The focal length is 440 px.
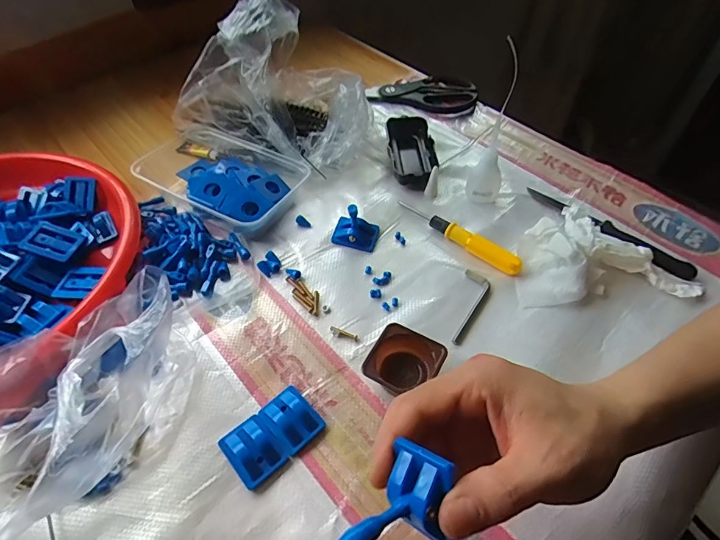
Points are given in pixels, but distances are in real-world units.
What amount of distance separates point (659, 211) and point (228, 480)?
0.520 meters

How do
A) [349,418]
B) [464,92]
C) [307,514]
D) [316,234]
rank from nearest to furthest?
1. [307,514]
2. [349,418]
3. [316,234]
4. [464,92]

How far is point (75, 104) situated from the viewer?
642 millimetres

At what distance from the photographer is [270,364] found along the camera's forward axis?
0.369 metres

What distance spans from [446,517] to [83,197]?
0.486 metres

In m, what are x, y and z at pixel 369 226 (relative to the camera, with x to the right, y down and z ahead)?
(0.010, -0.046, 0.455)

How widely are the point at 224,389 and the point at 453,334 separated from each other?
201mm

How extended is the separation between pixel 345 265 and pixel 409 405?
22.8 centimetres

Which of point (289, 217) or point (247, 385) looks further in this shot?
point (289, 217)

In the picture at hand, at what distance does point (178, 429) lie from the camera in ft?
1.095

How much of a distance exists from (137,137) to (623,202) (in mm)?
615

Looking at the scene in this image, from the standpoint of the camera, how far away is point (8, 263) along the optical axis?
398mm

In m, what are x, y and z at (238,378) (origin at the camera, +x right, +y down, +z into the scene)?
(-0.101, 0.090, 0.362)

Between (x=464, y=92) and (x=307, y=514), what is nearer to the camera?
(x=307, y=514)

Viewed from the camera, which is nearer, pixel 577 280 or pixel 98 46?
pixel 577 280

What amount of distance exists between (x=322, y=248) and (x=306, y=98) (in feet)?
0.840

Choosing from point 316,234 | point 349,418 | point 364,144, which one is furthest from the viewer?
point 364,144

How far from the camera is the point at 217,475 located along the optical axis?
0.311 meters

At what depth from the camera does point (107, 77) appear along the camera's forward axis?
68.3cm

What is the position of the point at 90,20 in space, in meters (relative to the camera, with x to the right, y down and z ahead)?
(-0.404, -0.375, 0.654)

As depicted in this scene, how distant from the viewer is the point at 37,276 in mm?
404

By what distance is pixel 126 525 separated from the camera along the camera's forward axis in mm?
294

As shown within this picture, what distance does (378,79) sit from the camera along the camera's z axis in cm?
70.2
